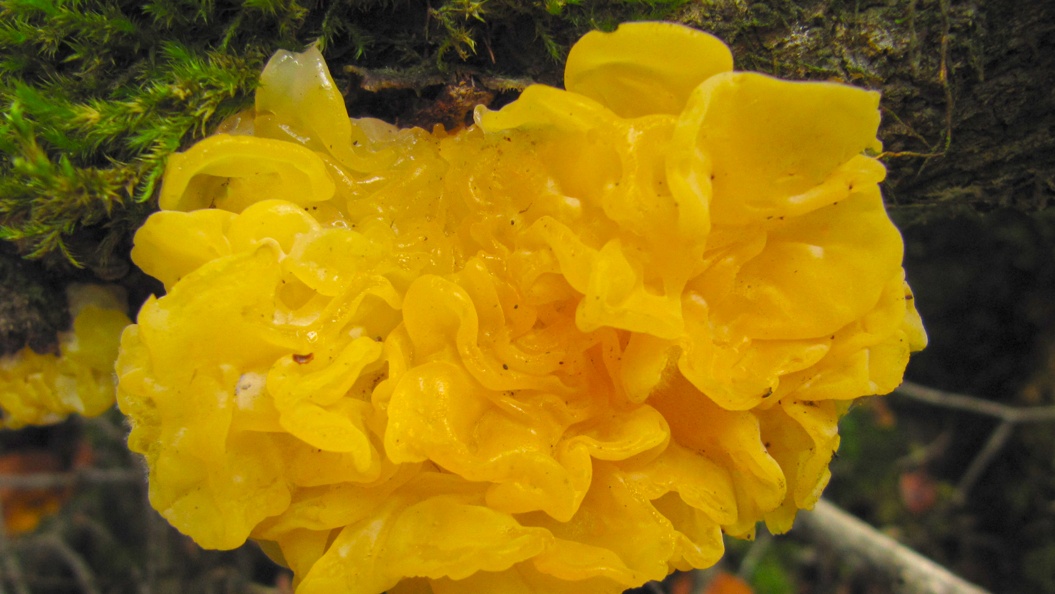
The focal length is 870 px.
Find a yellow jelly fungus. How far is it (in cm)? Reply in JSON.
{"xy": [516, 334], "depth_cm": 7.1}
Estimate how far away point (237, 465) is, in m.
0.068
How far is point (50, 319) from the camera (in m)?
0.077
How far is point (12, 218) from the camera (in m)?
0.071
